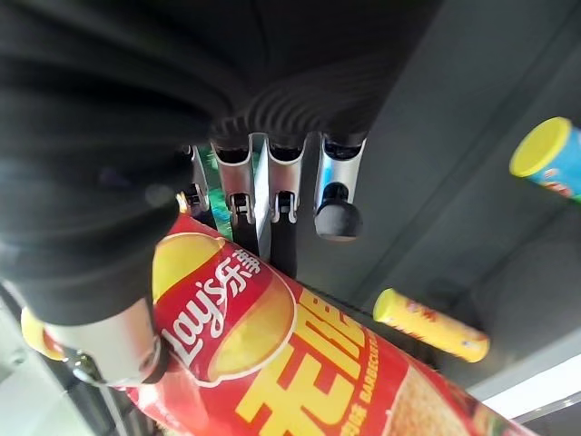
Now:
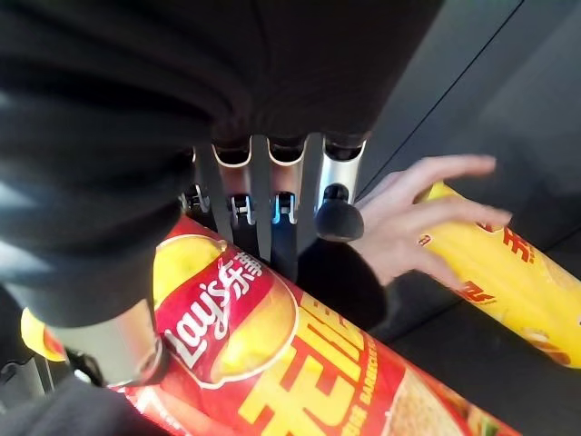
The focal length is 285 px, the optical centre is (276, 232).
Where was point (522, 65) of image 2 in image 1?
[530, 113]
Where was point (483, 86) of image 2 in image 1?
[506, 127]
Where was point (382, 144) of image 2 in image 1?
[441, 166]
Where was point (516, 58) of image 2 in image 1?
[525, 109]
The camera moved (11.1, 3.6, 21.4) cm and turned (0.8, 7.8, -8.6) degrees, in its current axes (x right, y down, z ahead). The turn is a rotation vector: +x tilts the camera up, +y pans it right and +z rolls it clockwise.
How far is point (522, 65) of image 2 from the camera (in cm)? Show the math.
Same point in image 1: (530, 113)
Lens distortion: small
With the camera's turn undone = (530, 113) rotated by (-0.8, -7.8, 8.6) degrees = (479, 162)
Parallax in y = 162 − 65 = 97 px
Pixels from centre = 162 − 232 = -70 px
Depth = (focal length × move down − pixels from centre × move ahead) ÷ parallax = (285 × 3.6 − (-70) × 21.4) ÷ 97 = (1026 − (-1498)) ÷ 97 = 2524 ÷ 97 = 26.0 cm
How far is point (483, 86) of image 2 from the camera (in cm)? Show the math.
Same point in image 1: (506, 127)
Lens distortion: small
With the camera's turn undone = (506, 127) rotated by (-0.8, -7.8, 8.6) degrees = (458, 170)
Parallax in y = 170 − 86 = 84 px
Pixels from centre = 170 − 232 = -62 px
Depth = (focal length × move down − pixels from centre × move ahead) ÷ parallax = (285 × 3.6 − (-62) × 21.4) ÷ 84 = (1026 − (-1326.8)) ÷ 84 = 2352.8 ÷ 84 = 28.0 cm
